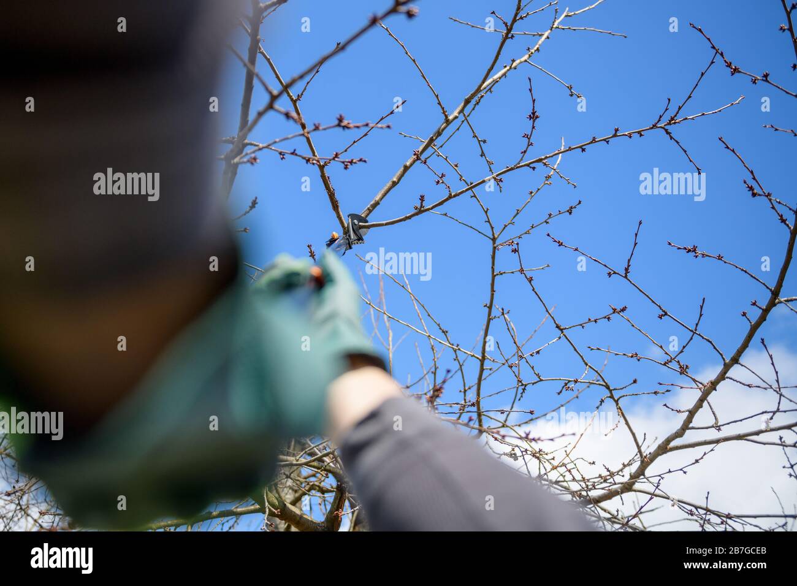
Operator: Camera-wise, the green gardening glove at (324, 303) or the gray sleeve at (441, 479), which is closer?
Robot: The gray sleeve
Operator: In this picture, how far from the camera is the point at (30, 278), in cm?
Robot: 53 cm
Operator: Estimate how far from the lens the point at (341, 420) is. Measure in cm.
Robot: 45 cm
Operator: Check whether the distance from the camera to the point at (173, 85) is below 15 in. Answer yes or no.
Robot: No
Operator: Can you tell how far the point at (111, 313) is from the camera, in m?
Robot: 0.55 m
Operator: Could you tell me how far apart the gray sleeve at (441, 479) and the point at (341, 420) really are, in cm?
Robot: 9 cm
